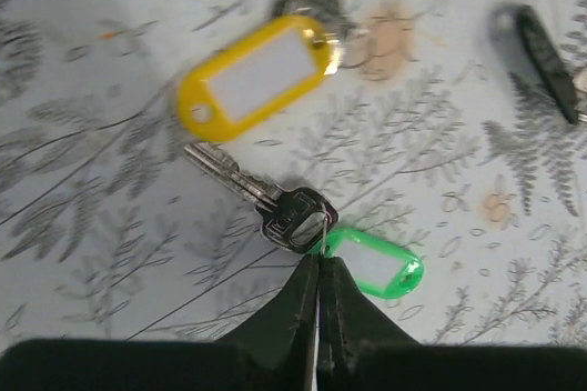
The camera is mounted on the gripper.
### Would a leftward swipe starting at the yellow-tagged key at (242, 86), as seen by the camera, head toward the green-tagged key at (385, 271)?
No.

### Scanning the photo from the right edge inward, does the yellow-tagged key at (242, 86) show up later than the green-tagged key at (385, 271)?
Yes.

### For a loop over y counting down from height-1 in top-left-origin pixel coordinates, which is reached first, the yellow-tagged key at (242, 86) or the green-tagged key at (385, 271)?
The green-tagged key.

### Trimming the picture strip by strip from its top, does the green-tagged key at (385, 271) survive longer than the yellow-tagged key at (242, 86)?
Yes.

